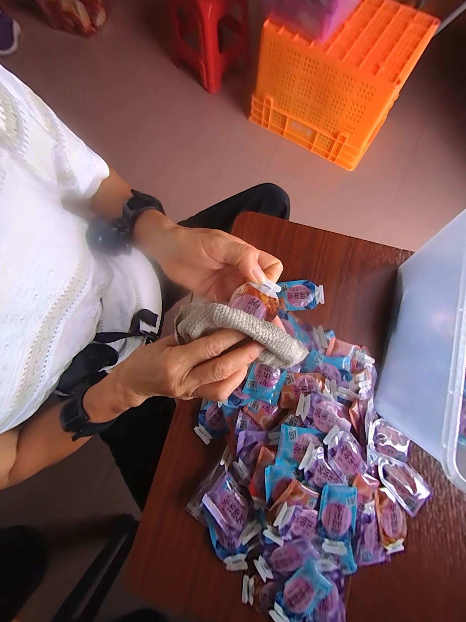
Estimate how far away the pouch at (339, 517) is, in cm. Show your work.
Edge pixels: (341, 484), (335, 541)
Physical size ≈ 7.0 cm
Apparent size = √((341 − 335)² + (541 − 484)²) = 57 px
Focal length ≈ 210 px
Distance = focal length × physical size / apparent size = 210 × 7.0 / 57 = 25.8 cm
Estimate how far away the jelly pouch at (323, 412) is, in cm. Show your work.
Edge pixels: (297, 406), (351, 426)
Physical size ≈ 7.7 cm
Apparent size = √((351 − 297)² + (426 − 406)²) = 58 px
Distance = focal length × physical size / apparent size = 210 × 7.7 / 58 = 27.9 cm
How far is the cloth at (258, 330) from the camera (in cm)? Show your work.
Edge pixels: (175, 319), (308, 353)
Physical size ≈ 13.4 cm
Apparent size = √((308 − 175)² + (353 − 319)²) = 137 px
Distance = focal length × physical size / apparent size = 210 × 13.4 / 137 = 20.5 cm
